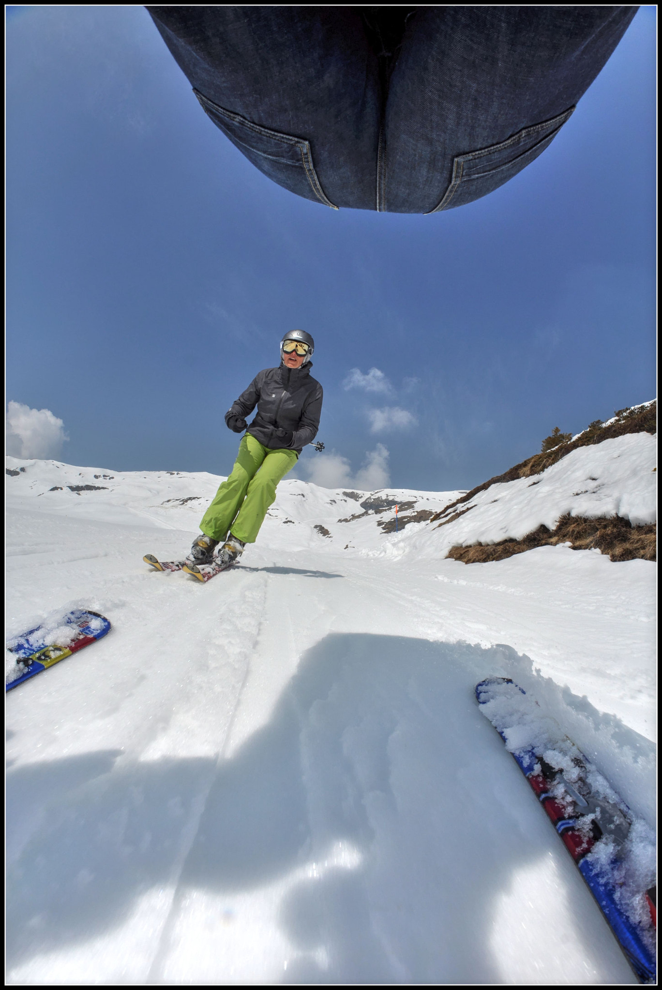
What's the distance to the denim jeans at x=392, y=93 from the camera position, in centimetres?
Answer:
33.5
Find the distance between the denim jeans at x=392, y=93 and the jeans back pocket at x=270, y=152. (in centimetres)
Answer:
11.1
